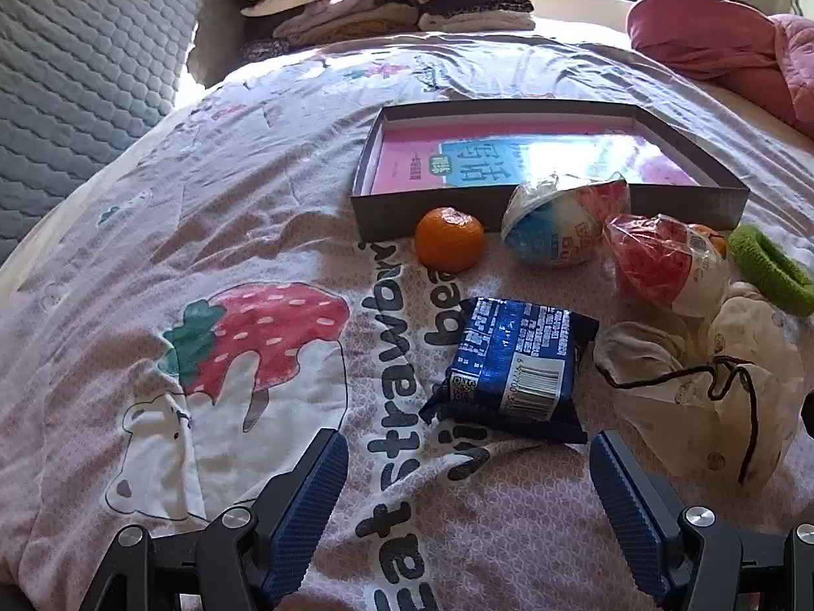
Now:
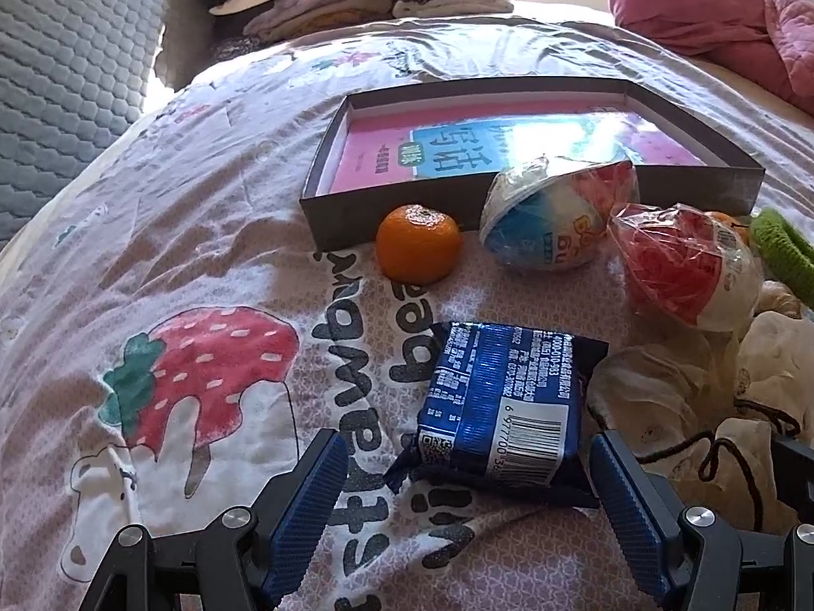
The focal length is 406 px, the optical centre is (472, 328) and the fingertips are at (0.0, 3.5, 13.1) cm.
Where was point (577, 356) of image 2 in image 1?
[573, 327]
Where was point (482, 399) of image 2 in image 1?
[499, 352]
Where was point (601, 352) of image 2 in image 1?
[594, 327]
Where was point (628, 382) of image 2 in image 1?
[629, 344]
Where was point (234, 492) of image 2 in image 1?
[291, 426]
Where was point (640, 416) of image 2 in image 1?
[639, 370]
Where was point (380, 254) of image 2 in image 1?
[418, 247]
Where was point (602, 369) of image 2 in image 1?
[604, 337]
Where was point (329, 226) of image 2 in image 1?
[373, 221]
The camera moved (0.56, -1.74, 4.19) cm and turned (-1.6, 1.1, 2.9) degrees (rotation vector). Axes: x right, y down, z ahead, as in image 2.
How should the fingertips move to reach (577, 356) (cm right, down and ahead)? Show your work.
Match in image 1: (573, 327)
Lens distortion: small
With the camera's turn undone = (573, 327) rotated by (1.6, -1.1, -2.9) degrees = (564, 311)
Disparity in y = 311 - 356 = -45 px
Pixels from centre = 311 - 328 = -17 px
Depth = (focal length * move down - pixels from centre * move ahead) / disparity = (406 * (-1.74) - (-17) * 4.19) / (-45) = (-706.44 - (-71.23)) / (-45) = -635.21 / (-45) = 14.1 cm
Right of the camera = (x - centre x) * depth / focal length = (577 - 472) * 14.1 / 406 = 3.6 cm
Down from the camera = (y - centre y) * depth / focal length = (356 - 328) * 14.1 / 406 = 1.0 cm
From the fingertips = (right, down, depth) - fingertips = (3.6, 1.0, 14.1) - (0.0, 3.5, 13.1) = (3.6, -2.5, 1.0) cm
Between the fingers? no
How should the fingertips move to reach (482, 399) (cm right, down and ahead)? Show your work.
Match in image 1: (499, 352)
Lens distortion: small
With the camera's turn undone = (499, 352) rotated by (1.6, -1.1, -2.9) degrees = (492, 339)
Disparity in y = 339 - 399 = -60 px
Pixels from centre = 339 - 328 = 11 px
Depth = (focal length * move down - pixels from centre * move ahead) / disparity = (406 * (-1.74) - 11 * 4.19) / (-60) = (-706.44 - 46.09) / (-60) = -752.53 / (-60) = 12.5 cm
Right of the camera = (x - centre x) * depth / focal length = (482 - 472) * 12.5 / 406 = 0.3 cm
Down from the camera = (y - centre y) * depth / focal length = (399 - 328) * 12.5 / 406 = 2.2 cm
From the fingertips = (right, down, depth) - fingertips = (0.3, 2.2, 12.5) - (0.0, 3.5, 13.1) = (0.3, -1.3, -0.6) cm
Between the fingers? maybe
